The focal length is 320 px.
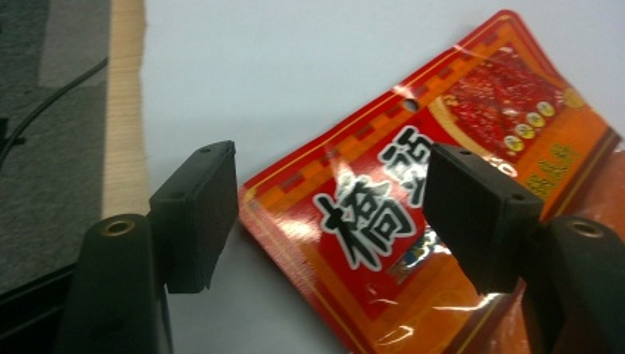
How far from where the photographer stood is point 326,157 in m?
0.13

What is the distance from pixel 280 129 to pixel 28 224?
84.7cm

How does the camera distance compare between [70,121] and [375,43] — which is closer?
[375,43]

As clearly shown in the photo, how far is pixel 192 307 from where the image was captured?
10.0 centimetres

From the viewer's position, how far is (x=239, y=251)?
4.31 inches

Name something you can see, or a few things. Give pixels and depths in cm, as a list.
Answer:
- small red packet (413,221): 12.1 cm

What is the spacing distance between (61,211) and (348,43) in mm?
826

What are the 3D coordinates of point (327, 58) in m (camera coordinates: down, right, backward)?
(-0.057, 0.007, -0.153)

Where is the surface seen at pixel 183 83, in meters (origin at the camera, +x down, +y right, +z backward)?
(-0.038, -0.053, -0.130)

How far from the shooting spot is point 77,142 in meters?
0.78

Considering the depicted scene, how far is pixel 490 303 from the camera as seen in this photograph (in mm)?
105

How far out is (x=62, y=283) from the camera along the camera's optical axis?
0.06 m

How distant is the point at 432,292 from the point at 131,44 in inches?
6.30

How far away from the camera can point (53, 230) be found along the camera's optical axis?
70.6cm

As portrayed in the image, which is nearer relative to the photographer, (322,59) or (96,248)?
(96,248)

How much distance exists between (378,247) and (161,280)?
74mm

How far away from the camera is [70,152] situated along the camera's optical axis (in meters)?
0.77

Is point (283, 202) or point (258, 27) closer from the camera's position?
point (283, 202)
